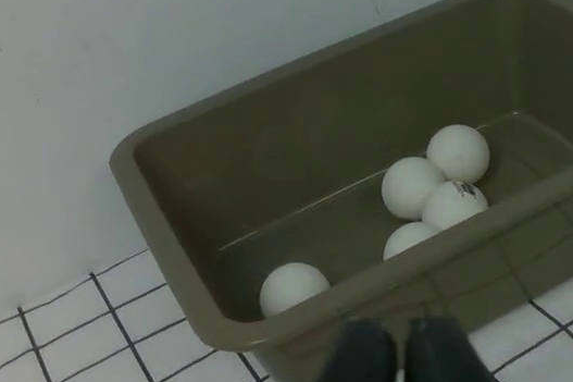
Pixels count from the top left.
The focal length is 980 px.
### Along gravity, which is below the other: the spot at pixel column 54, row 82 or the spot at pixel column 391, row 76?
the spot at pixel column 391, row 76

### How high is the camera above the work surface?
14.6 in

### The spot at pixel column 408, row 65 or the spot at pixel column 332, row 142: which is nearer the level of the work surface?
the spot at pixel column 332, row 142

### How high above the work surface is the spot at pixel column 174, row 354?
0.0 in

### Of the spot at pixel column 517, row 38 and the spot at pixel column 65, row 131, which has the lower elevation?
the spot at pixel column 517, row 38

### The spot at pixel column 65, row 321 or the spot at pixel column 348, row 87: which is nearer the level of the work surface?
the spot at pixel column 65, row 321

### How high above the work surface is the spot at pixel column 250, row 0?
5.2 in

